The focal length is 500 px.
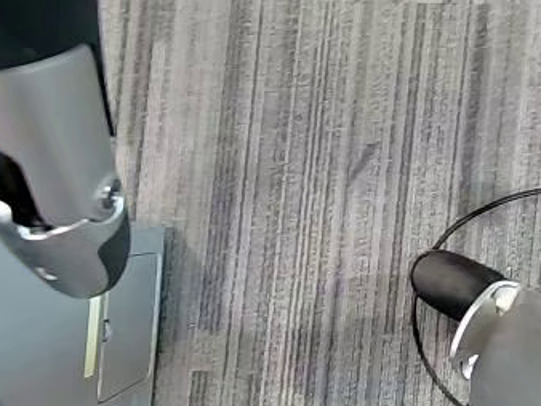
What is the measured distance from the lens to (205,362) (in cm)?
61.3

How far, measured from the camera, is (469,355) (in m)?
0.370

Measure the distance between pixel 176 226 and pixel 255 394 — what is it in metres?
0.222

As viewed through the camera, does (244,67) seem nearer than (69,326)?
No

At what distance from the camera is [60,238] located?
78 mm

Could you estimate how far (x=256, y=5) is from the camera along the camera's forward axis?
0.647 m

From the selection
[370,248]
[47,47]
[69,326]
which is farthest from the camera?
[370,248]

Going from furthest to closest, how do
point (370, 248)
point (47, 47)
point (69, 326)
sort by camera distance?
1. point (370, 248)
2. point (69, 326)
3. point (47, 47)

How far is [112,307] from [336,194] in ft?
0.896

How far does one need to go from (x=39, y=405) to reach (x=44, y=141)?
0.377 metres

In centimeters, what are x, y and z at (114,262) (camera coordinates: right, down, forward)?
(-2.6, 1.0, 8.8)

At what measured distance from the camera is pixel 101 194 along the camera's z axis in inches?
3.03

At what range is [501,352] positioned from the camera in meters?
0.255

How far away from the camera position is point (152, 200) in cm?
64.3

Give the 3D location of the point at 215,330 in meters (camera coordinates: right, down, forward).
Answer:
(-0.065, 0.152, 0.615)

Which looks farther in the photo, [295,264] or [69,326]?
[295,264]

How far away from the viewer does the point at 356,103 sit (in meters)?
0.608

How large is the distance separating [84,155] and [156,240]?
545 millimetres

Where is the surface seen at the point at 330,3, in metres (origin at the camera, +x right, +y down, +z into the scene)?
(0.075, -0.247, 0.627)

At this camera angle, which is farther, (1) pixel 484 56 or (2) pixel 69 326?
(1) pixel 484 56

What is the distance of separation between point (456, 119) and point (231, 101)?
27.6 centimetres

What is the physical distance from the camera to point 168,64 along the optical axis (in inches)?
25.90

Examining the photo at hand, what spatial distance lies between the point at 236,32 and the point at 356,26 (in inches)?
5.92
